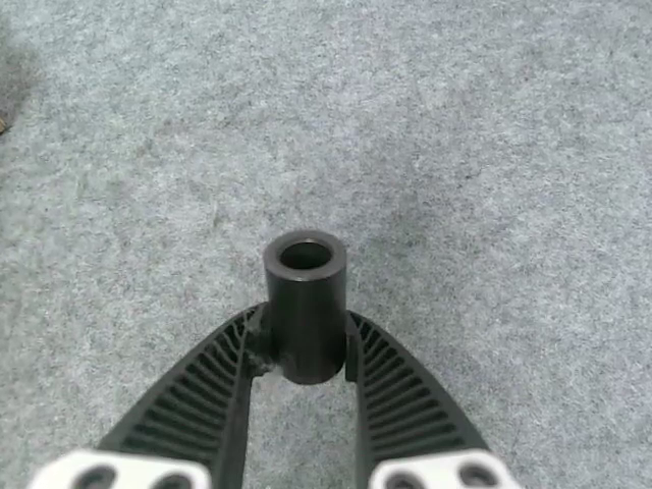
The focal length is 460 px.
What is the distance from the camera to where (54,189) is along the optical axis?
272mm

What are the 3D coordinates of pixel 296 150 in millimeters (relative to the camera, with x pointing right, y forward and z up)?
(-24, 281, 58)

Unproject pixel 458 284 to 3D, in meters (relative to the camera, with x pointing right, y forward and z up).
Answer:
(0.066, 0.248, -0.022)

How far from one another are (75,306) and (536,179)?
0.267m

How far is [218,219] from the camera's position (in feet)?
0.863

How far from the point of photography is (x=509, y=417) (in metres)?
0.222

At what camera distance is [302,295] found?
109mm

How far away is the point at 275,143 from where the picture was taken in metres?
0.283

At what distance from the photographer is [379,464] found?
82 millimetres

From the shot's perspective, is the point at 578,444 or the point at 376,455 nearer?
the point at 376,455

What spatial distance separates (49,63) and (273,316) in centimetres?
29.7

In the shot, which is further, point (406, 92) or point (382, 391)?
point (406, 92)

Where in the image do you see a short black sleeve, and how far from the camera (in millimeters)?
(304, 307), 111 millimeters

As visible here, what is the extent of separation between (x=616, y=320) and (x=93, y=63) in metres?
0.355

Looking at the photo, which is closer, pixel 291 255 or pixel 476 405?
pixel 291 255

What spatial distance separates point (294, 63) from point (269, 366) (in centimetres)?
24.1

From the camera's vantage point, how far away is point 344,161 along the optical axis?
0.277 m

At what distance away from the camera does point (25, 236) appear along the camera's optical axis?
26.0cm
